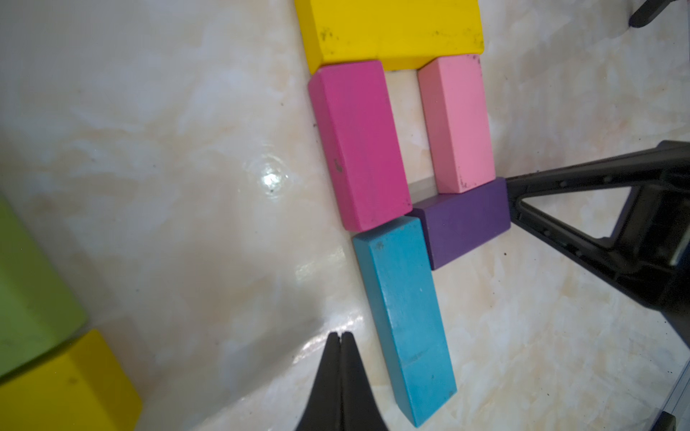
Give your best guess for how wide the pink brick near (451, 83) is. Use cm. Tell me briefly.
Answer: The breadth of the pink brick near (451, 83) is about 3.1 cm.
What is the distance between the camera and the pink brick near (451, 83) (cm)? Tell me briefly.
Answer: Looking through the camera, the pink brick near (451, 83) is about 11.2 cm away.
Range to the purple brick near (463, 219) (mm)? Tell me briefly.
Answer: The depth of the purple brick near (463, 219) is 118 mm.
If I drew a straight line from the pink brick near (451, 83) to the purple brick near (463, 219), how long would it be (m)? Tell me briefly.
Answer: The pink brick near (451, 83) and the purple brick near (463, 219) are 0.060 m apart.
